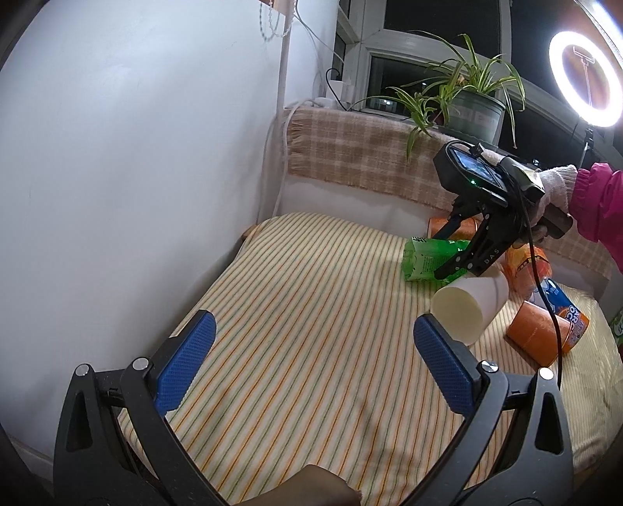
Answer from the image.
* **closer one (the spot at pixel (x=350, y=278), the spot at pixel (x=132, y=336)):** the spot at pixel (x=132, y=336)
* **closer one (the spot at pixel (x=211, y=102), the spot at pixel (x=136, y=127)):** the spot at pixel (x=136, y=127)
* **closer one (the spot at pixel (x=154, y=278), the spot at pixel (x=322, y=411)):** the spot at pixel (x=322, y=411)
* **camera depth of the spot at pixel (x=447, y=253):** 0.276 metres
* **the spot at pixel (x=447, y=253) ↔ the spot at pixel (x=132, y=336) distance:** 0.402 metres
* **range the spot at pixel (x=211, y=102) to the spot at pixel (x=350, y=278):** 0.288 metres
* **line length the spot at pixel (x=322, y=411) to the spot at pixel (x=136, y=127):** 0.299 metres
